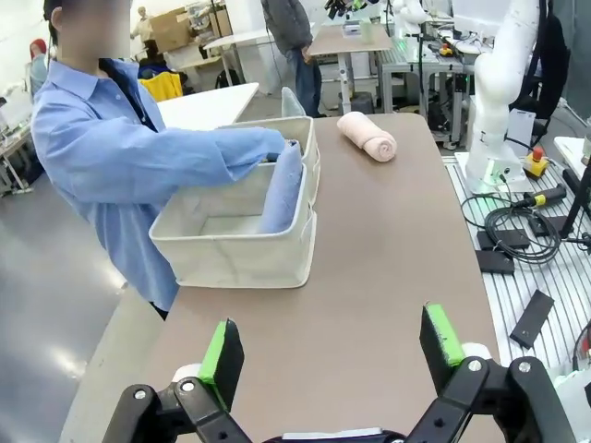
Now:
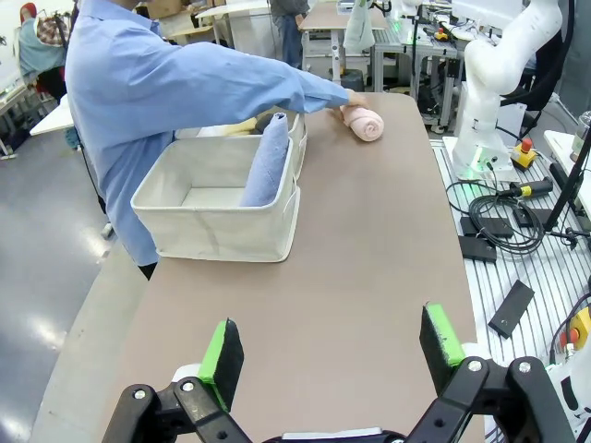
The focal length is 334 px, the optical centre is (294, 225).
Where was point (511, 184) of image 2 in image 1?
[524, 194]
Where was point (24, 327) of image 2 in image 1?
[43, 356]
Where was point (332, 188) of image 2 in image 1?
[348, 211]
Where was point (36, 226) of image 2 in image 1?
[55, 259]
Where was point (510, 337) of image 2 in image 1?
[532, 347]
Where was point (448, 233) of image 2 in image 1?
[463, 245]
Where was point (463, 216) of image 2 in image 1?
[479, 230]
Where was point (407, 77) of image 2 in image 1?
[416, 96]
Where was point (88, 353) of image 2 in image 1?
[110, 383]
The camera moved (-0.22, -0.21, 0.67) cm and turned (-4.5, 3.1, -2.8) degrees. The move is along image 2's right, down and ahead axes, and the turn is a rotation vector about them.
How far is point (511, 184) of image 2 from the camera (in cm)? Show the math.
Same point in image 1: (524, 194)
Lens distortion: too large to triangulate
Estimated depth ≈ 86.5 cm
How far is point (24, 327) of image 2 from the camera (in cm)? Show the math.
Same point in image 1: (43, 356)
Lens distortion: too large to triangulate
Estimated depth ≈ 152.1 cm
